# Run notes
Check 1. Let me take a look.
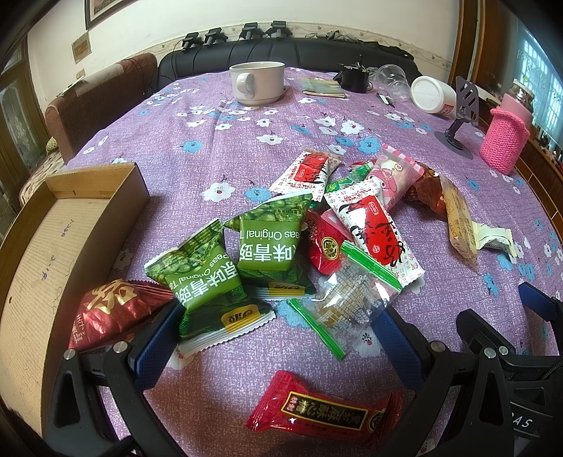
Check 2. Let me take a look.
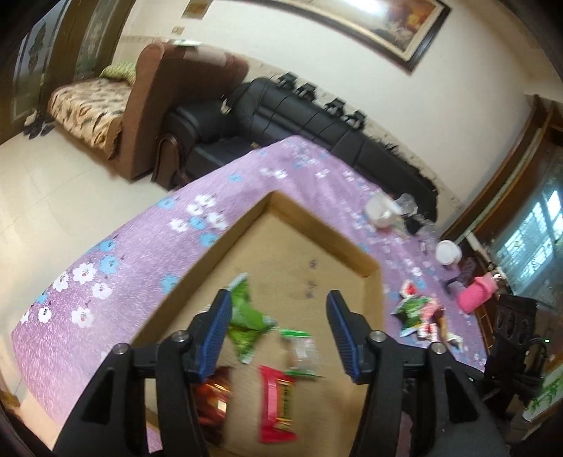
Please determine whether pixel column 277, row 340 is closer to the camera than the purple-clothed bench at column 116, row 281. no
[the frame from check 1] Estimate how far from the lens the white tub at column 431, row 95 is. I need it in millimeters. approximately 281 millimeters
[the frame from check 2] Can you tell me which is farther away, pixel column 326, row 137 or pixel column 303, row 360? pixel column 326, row 137
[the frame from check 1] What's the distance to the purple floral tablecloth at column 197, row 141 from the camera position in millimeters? approximately 211 millimeters
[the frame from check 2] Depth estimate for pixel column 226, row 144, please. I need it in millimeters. approximately 1219 millimeters
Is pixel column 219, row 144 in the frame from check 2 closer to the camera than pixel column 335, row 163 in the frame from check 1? no
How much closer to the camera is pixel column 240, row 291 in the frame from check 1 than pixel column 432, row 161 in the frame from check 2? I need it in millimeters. 1305 millimeters
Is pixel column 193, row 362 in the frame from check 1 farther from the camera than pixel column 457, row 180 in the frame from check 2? no
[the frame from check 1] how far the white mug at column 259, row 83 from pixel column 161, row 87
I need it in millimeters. approximately 1390 millimeters
